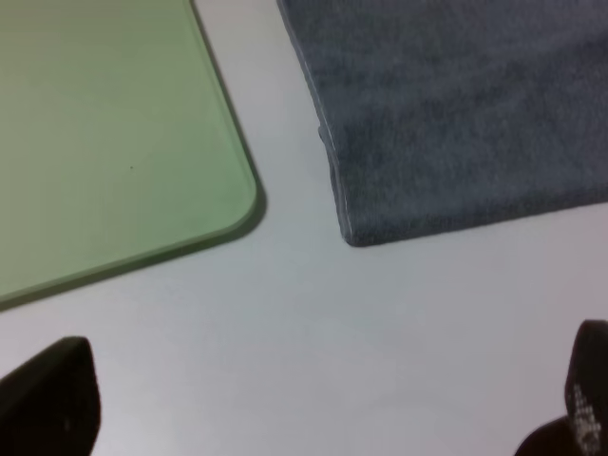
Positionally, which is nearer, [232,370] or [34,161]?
[232,370]

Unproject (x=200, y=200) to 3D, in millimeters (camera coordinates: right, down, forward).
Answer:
(-76, -18, 431)

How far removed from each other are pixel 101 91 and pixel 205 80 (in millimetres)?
88

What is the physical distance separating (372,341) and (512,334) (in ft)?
0.291

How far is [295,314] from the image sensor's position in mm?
383

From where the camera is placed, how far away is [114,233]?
0.420 m

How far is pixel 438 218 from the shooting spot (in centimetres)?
41.5

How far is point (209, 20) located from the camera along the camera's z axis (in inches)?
21.06

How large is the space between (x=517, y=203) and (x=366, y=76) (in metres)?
0.162

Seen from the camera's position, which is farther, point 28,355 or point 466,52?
point 466,52

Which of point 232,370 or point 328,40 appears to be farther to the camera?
point 328,40

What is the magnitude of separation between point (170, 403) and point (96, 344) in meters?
0.065

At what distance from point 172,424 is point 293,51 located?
32.3 centimetres

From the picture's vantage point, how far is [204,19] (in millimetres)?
536

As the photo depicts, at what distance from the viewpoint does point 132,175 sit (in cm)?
44.6

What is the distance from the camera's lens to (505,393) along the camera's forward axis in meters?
0.352

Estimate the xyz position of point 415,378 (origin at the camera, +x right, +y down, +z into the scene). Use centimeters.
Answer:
(7.0, 9.5, 35.9)

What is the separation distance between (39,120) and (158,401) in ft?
0.860

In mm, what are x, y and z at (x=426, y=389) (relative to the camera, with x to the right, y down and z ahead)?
(75, 101, 355)

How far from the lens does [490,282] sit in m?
0.390

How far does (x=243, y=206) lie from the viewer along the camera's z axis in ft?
1.399
